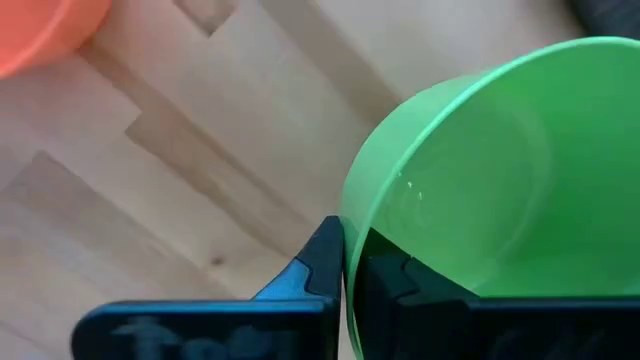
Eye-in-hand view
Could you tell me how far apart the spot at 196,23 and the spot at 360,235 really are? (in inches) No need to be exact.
5 in
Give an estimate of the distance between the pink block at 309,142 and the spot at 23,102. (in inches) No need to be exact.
not in this picture
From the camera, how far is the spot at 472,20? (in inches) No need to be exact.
6 in
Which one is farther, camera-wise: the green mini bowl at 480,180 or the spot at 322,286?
the green mini bowl at 480,180
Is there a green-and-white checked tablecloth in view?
no
